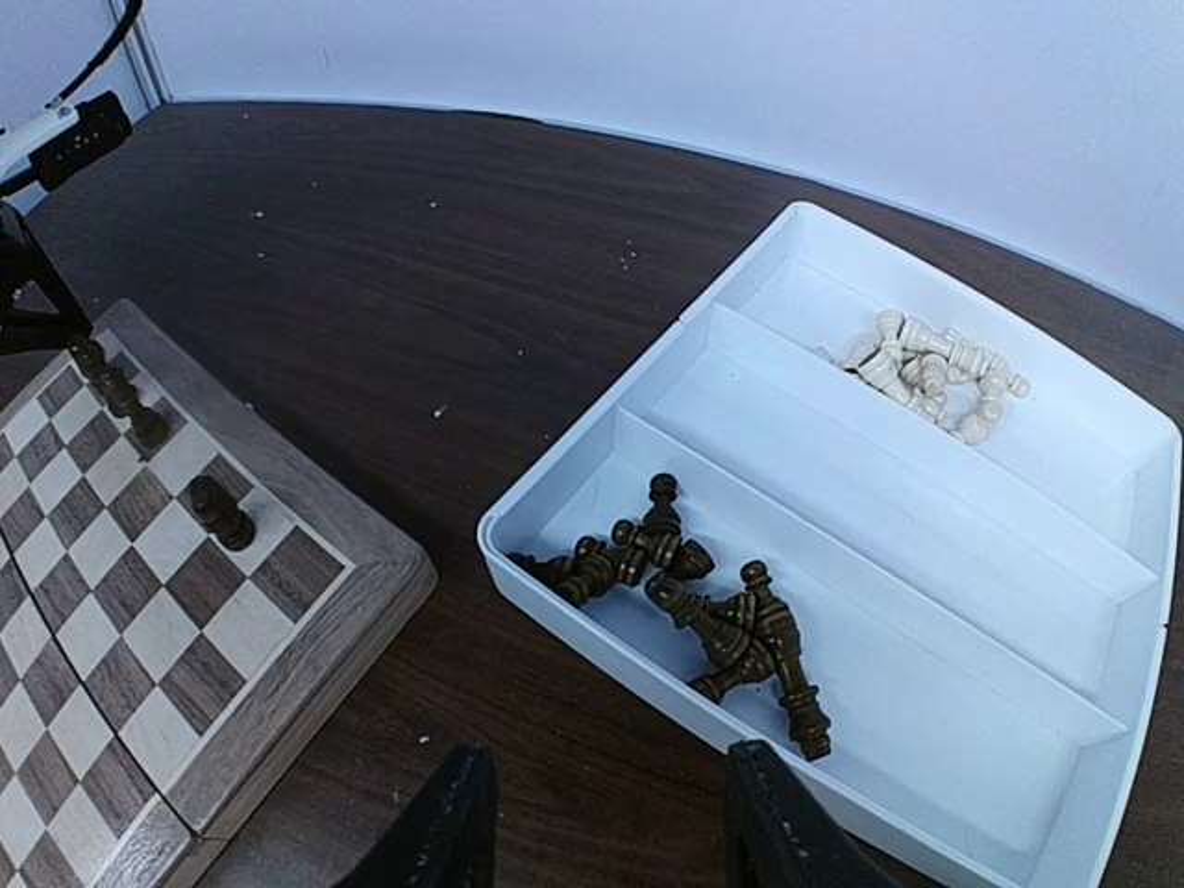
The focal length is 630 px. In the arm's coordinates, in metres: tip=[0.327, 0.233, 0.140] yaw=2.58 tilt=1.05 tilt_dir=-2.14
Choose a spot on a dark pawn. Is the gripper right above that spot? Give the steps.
Dark pawn: at (215, 507)
Going straight down, the gripper lands at: (608, 809)
Offset right in the picture ≈ -0.146 m
Offset up in the picture ≈ 0.089 m
Picture right, in the arm's axes = (cos(yaw), sin(yaw)) = (cos(2.58), sin(2.58)) = (-0.846, 0.533)
Picture up, in the arm's axes = (-sin(yaw), cos(yaw)) = (-0.533, -0.846)
Move = offset right × picture right + offset up × picture up = -0.146 × (-0.846, 0.533) + 0.089 × (-0.533, -0.846) = (0.076, -0.153) m
Goal = tip + move = (0.327, 0.233) + (0.076, -0.153) = (0.403, 0.080) m
Distance to move = √(0.076² + (-0.153)²) = 0.171 m
Lined up (within 0.02 m)? 0.171 ≥ 0.02, so no
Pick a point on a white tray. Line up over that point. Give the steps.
White tray: at (975, 592)
Going straight down, the gripper lands at: (608, 809)
Offset right in the picture ≈ 0.165 m
Offset up in the picture ≈ 0.076 m
Picture right, in the arm's axes = (cos(yaw), sin(yaw)) = (cos(2.58), sin(2.58)) = (-0.846, 0.533)
Picture up, in the arm's axes = (-sin(yaw), cos(yaw)) = (-0.533, -0.846)
Move = offset right × picture right + offset up × picture up = 0.165 × (-0.846, 0.533) + 0.076 × (-0.533, -0.846) = (-0.180, 0.024) m
Goal = tip + move = (0.327, 0.233) + (-0.180, 0.024) = (0.147, 0.257) m
Distance to move = √((-0.180)² + 0.024²) = 0.182 m
Lined up to begin with (within 0.02 m)? 0.182 ≥ 0.02, so no
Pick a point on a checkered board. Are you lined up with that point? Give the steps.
Checkered board: at (141, 628)
Going straight down, the gripper lands at: (608, 809)
Offset right in the picture ≈ -0.190 m
Offset up in the picture ≈ 0.047 m
Picture right, in the arm's axes = (cos(yaw), sin(yaw)) = (cos(2.58), sin(2.58)) = (-0.846, 0.533)
Picture up, in the arm's axes = (-sin(yaw), cos(yaw)) = (-0.533, -0.846)
Move = offset right × picture right + offset up × picture up = -0.190 × (-0.846, 0.533) + 0.047 × (-0.533, -0.846) = (0.136, -0.141) m
Goal = tip + move = (0.327, 0.233) + (0.136, -0.141) = (0.463, 0.092) m
Distance to move = √(0.136² + (-0.141)²) = 0.196 m
Lined up (within 0.02 m)? 0.196 ≥ 0.02, so no
